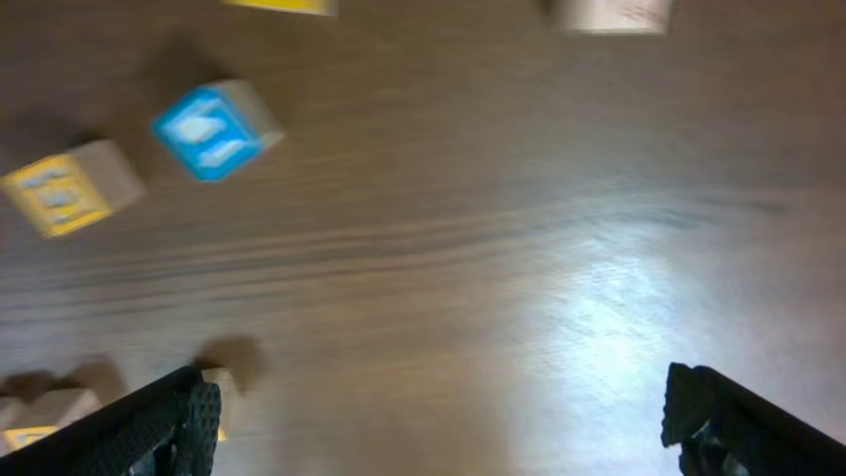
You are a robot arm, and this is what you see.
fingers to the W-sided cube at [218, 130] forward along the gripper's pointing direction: 10.4 cm.
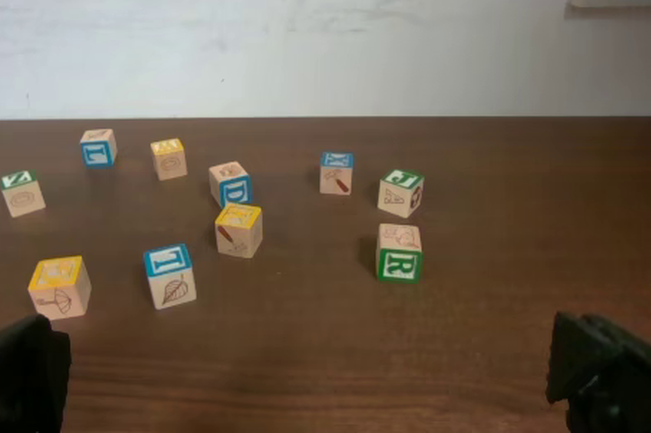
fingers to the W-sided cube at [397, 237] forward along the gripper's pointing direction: 22.2 cm.
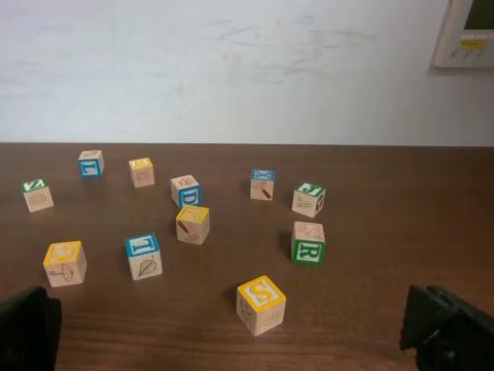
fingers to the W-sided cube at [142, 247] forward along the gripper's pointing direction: 19.4 cm.
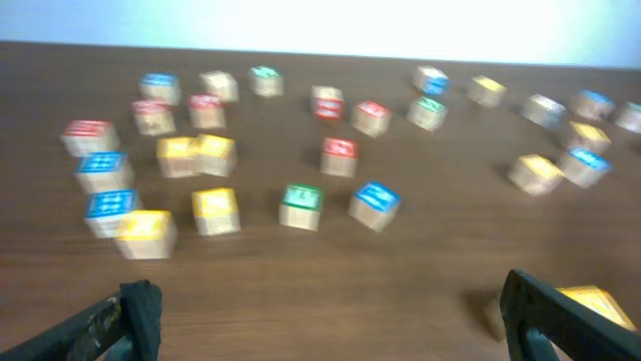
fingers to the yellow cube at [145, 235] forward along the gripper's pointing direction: 14.9 cm.
